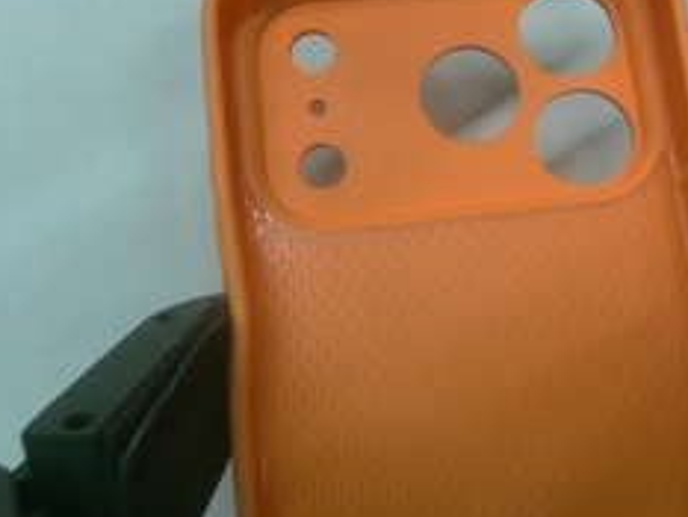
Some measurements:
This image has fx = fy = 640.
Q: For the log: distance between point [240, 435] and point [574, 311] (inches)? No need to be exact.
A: about 2 inches
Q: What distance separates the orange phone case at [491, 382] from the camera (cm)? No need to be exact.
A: about 9 centimeters
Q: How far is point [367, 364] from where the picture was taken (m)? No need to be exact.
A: about 0.09 meters
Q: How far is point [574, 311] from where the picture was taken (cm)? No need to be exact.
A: about 9 centimeters
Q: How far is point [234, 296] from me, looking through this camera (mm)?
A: about 89 millimeters
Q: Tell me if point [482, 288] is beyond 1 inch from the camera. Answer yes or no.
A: yes
